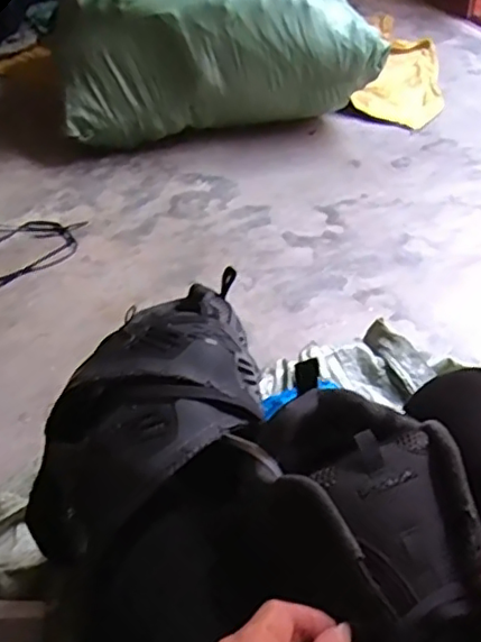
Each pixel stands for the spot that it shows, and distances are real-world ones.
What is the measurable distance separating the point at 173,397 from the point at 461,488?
18.9 centimetres

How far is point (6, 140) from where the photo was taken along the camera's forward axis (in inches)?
67.63

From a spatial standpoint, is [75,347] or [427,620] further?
[75,347]

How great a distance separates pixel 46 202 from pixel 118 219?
6.75 inches

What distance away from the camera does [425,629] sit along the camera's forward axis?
326mm

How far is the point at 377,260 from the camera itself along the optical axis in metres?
1.311

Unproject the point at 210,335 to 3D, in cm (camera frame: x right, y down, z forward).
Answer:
(-2.2, 1.0, 48.0)

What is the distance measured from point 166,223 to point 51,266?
0.869ft

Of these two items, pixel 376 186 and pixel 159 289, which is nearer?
pixel 159 289

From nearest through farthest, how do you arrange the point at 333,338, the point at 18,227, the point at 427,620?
the point at 427,620, the point at 333,338, the point at 18,227

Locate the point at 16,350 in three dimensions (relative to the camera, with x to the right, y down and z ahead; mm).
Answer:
(-398, 53, 1192)

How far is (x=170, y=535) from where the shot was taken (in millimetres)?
387

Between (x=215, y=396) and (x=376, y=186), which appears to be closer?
(x=215, y=396)

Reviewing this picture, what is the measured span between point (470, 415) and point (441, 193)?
117.9 centimetres

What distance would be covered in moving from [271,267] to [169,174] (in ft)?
1.437

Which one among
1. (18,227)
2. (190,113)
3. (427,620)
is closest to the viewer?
(427,620)

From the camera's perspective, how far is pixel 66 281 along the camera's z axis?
4.270ft

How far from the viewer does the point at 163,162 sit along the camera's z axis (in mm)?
1623

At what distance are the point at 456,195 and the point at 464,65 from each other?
703 mm

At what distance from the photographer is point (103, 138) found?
1.621 metres

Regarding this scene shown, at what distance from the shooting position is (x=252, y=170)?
158.2 cm

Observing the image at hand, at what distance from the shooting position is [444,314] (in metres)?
1.189

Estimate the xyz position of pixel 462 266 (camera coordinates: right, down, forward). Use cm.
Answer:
(43.3, -10.6, 129.0)
